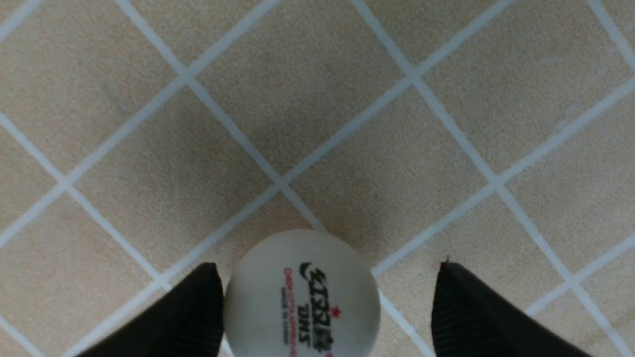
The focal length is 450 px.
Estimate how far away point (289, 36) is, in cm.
12.1
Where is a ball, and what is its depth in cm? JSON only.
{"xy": [303, 309], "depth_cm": 9.9}
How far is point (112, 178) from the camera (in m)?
0.129
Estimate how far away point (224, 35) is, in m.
0.121
